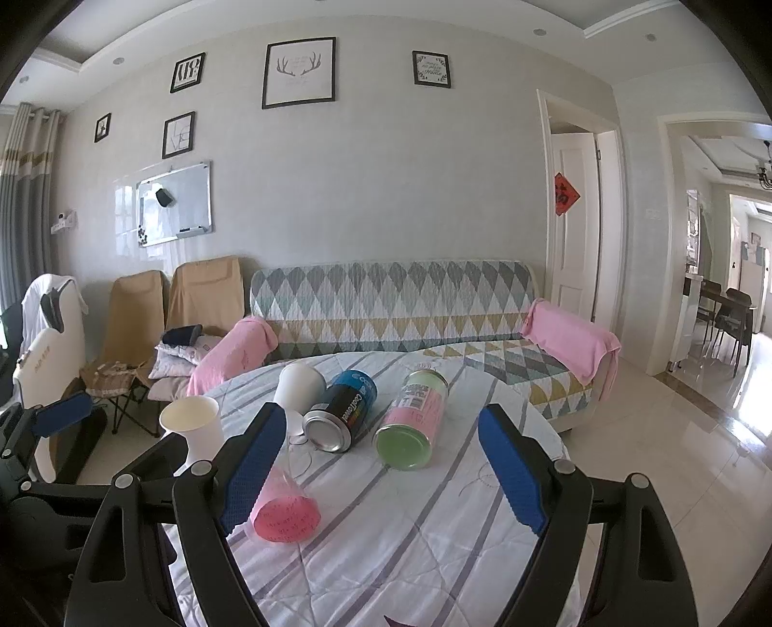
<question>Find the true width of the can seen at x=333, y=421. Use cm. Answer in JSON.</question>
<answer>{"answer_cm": 5.8}</answer>
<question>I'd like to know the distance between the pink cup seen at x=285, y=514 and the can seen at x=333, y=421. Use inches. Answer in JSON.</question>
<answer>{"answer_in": 5.0}</answer>
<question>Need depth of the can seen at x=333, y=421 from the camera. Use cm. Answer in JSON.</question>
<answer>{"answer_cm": 31.5}</answer>
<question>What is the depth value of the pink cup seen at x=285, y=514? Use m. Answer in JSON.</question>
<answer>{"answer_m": 0.204}</answer>
